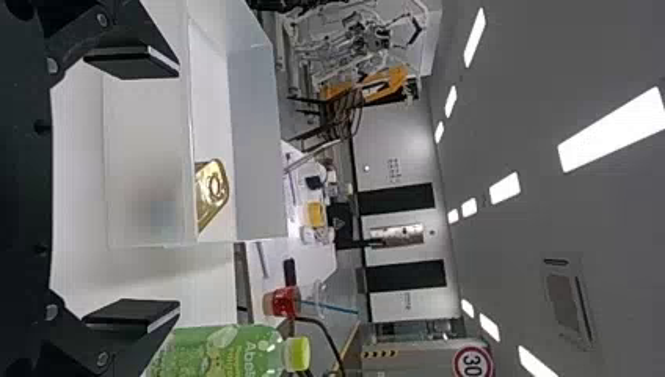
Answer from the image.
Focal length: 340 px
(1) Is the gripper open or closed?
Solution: The gripper is open, with its two black fingers spread apart.
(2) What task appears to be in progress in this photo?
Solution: The gripper appears to be handling items around a translucent container, perhaps to pick up or place an object.
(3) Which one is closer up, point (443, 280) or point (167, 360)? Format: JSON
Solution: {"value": "point (167, 360)"}
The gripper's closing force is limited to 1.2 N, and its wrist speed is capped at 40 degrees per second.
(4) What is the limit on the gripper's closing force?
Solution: 1.2 N
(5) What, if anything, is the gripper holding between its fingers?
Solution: Nothing appears to be held
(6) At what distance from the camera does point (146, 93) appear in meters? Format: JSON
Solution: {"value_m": 0.31}
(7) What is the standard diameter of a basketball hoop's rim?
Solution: The standard inner diameter of a basketball rim is 18 inches, or about 46 centimetres.
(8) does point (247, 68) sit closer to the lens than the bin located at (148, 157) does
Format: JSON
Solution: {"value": false}
